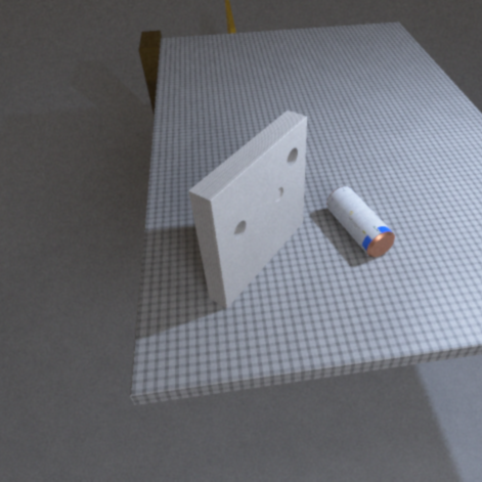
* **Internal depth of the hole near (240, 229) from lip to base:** 0.5 inches
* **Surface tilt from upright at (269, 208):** 0 deg
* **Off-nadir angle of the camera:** 44 deg
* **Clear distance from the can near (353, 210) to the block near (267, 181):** 1.8 inches
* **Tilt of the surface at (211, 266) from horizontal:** 90 deg
